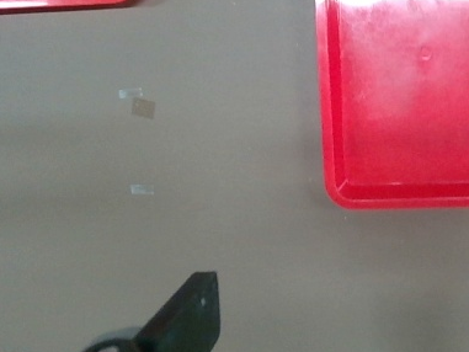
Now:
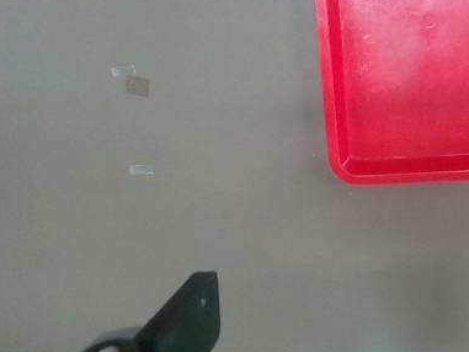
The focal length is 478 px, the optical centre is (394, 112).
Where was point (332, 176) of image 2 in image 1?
[328, 200]
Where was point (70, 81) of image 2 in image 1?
[79, 102]
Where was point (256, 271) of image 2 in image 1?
[250, 294]
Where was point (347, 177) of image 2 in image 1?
[343, 202]
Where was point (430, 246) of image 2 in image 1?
[422, 273]
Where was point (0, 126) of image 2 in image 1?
[8, 143]
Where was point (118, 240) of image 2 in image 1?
[115, 260]
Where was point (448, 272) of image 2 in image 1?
[440, 299]
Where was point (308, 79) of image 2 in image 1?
[307, 105]
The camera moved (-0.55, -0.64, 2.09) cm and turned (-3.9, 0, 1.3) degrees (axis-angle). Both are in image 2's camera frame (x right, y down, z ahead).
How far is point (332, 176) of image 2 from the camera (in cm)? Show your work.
In image 1: (328, 200)
Lens distortion: small
Corrected for the turn = (328, 200) rotated by (3.9, 0, -1.3) degrees = (330, 168)
Parallax in y = 168 - 176 = -8 px, too small to triangulate
Depth by eye ≈ 62.5 cm
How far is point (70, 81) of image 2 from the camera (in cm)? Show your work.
In image 1: (79, 102)
Lens distortion: small
Corrected for the turn = (79, 102) rotated by (3.9, 0, -1.3) degrees = (77, 77)
Parallax in x = 77 - 70 = 7 px, too small to triangulate
Depth by eye ≈ 60.1 cm
